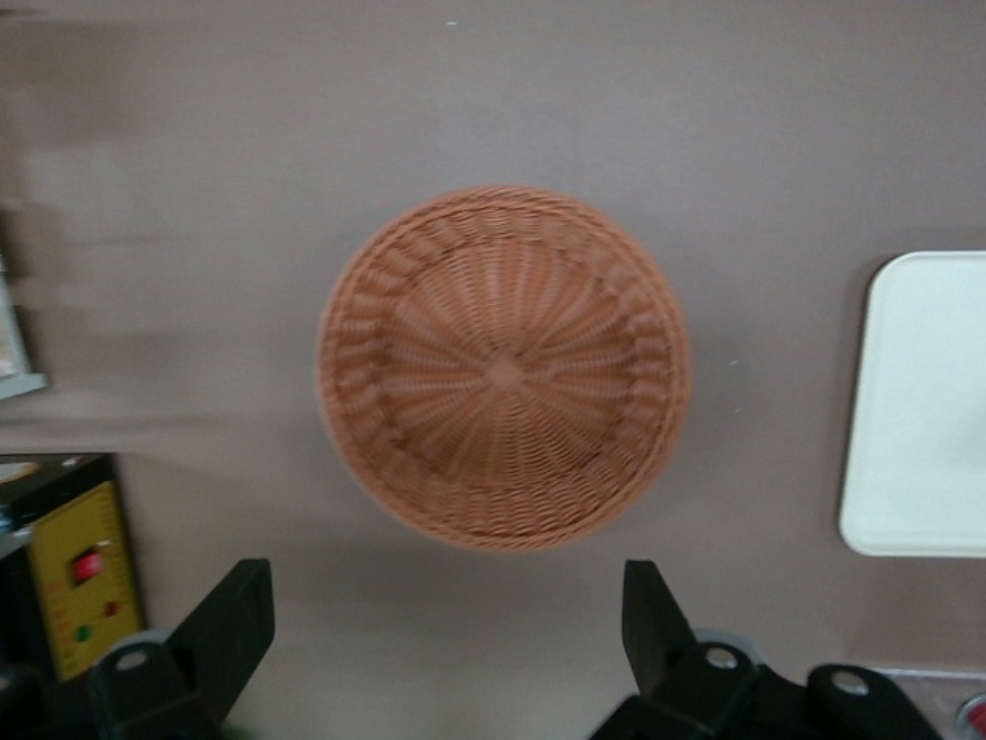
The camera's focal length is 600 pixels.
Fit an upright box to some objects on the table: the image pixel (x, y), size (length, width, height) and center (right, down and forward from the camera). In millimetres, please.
brown wicker basket: [499, 367], [282, 281, 57], [8, 2, 492] mm

